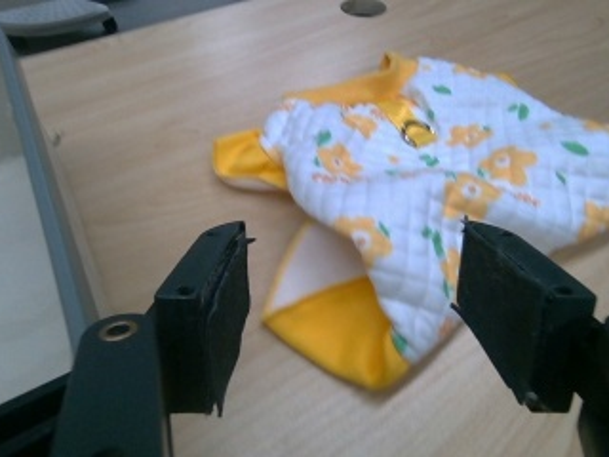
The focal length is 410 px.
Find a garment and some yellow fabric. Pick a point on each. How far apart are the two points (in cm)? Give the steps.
Garment: pixel (406, 149), depth ≈ 25.5 cm
Yellow fabric: pixel (333, 326), depth ≈ 19.7 cm
Gap across the image ≈ 10.7 cm
Depth gap = 25.5 - 19.7 = 5.8 cm
Total distance = √(gap across the image² + depth gap²) = √(10.7² + 5.8²) = 12.2 cm
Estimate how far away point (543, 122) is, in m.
0.256
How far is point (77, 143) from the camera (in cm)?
28.8
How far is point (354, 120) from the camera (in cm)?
26.4
